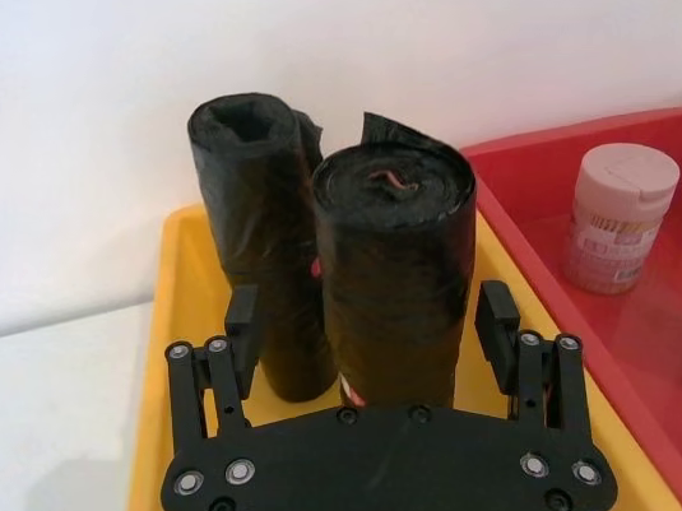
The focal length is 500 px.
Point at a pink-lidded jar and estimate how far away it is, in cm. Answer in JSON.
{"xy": [627, 181], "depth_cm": 27.5}
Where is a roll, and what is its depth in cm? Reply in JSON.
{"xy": [256, 147], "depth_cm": 18.2}
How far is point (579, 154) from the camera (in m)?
0.357
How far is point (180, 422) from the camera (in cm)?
13.2
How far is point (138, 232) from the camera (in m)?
0.331
